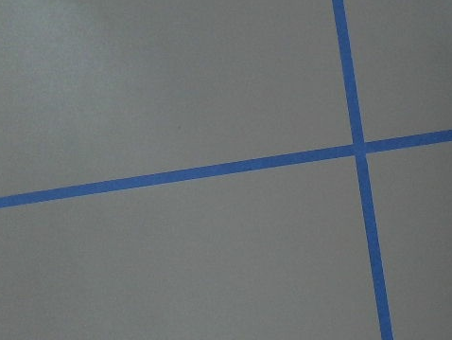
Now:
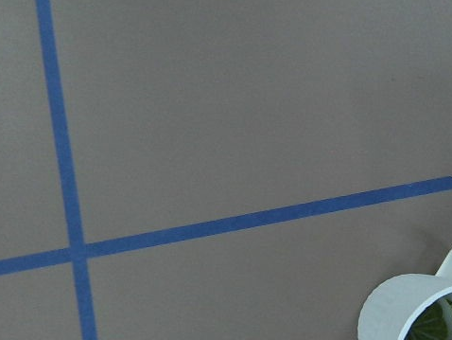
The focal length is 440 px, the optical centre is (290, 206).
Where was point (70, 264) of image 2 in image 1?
[353, 157]
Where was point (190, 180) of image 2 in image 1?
[445, 96]
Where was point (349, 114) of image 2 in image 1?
out of view
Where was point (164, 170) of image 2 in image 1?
[424, 88]
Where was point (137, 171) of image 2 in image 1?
[403, 88]
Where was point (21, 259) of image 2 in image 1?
[314, 153]
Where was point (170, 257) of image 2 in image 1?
[428, 155]
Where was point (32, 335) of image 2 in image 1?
[322, 209]
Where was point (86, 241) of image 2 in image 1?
[363, 140]
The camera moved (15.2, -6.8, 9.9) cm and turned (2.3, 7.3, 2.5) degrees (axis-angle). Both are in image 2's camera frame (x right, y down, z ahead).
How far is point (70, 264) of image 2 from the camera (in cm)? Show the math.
Match in image 1: (353, 157)
Lens distortion: small
With the camera's turn undone = (353, 157) rotated by (-2.3, -7.3, -2.5) degrees = (295, 174)
Parallax in x = 295 − 70 = 225 px
Pixels from centre = 295 − 290 = 5 px
Depth = (focal length × move right − pixels from centre × move ahead) / parallax = (440 × 15.2 − 5 × 9.9) / 225 = (6688 − 49.5) / 225 = 6638.5 / 225 = 29.5 cm
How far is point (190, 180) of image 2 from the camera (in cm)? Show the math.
Match in image 1: (445, 96)
Lens distortion: small
With the camera's turn undone = (445, 96) rotated by (-2.3, -7.3, -2.5) degrees = (379, 113)
Parallax in x = 379 − 190 = 189 px
Pixels from centre = 379 − 290 = 89 px
Depth = (focal length × move right − pixels from centre × move ahead) / parallax = (440 × 15.2 − 89 × 9.9) / 189 = (6688 − 881.1) / 189 = 5806.9 / 189 = 30.7 cm
